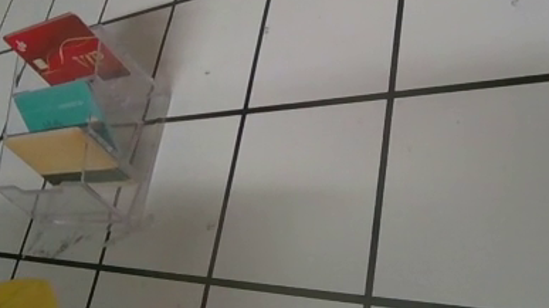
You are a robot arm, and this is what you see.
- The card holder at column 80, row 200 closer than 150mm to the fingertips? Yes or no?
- No
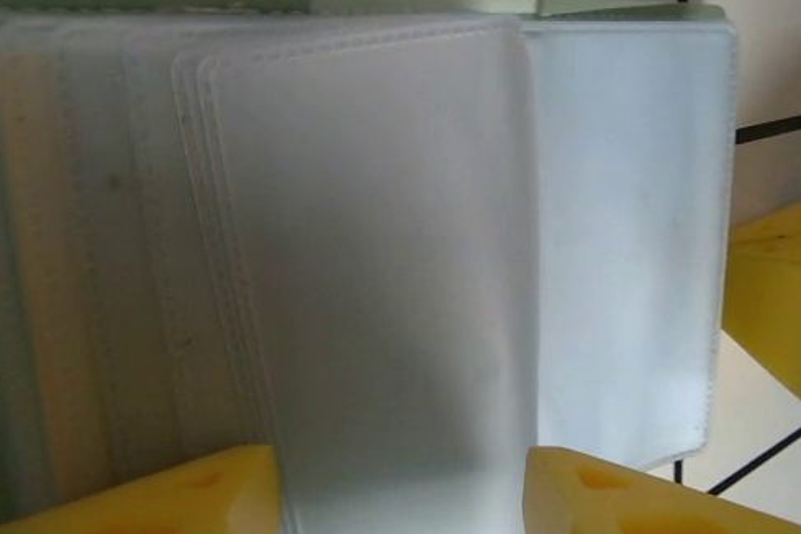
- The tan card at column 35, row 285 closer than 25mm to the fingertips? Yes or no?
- No
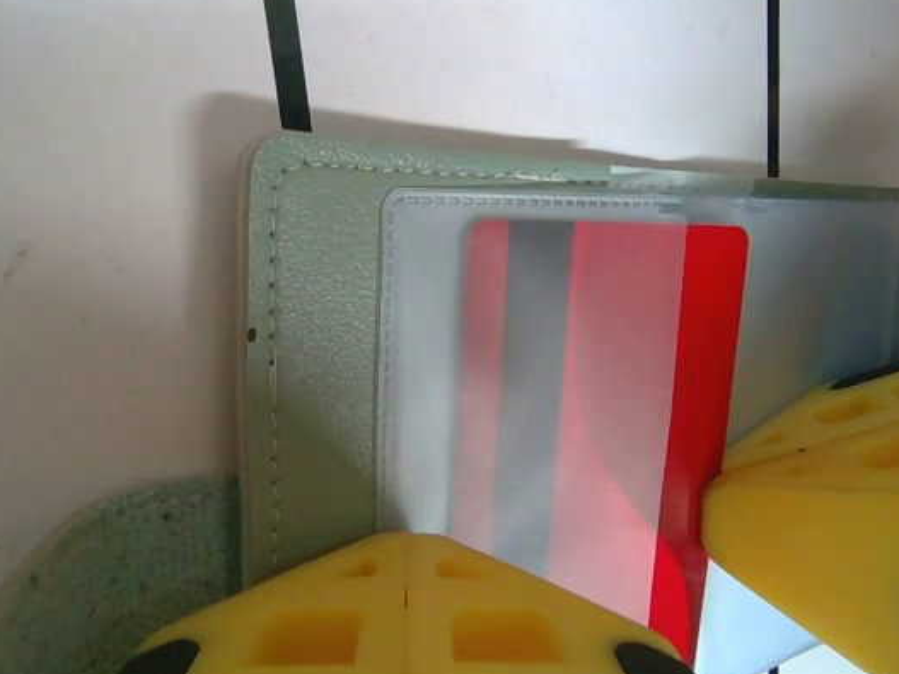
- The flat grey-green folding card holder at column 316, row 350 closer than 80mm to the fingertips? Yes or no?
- Yes
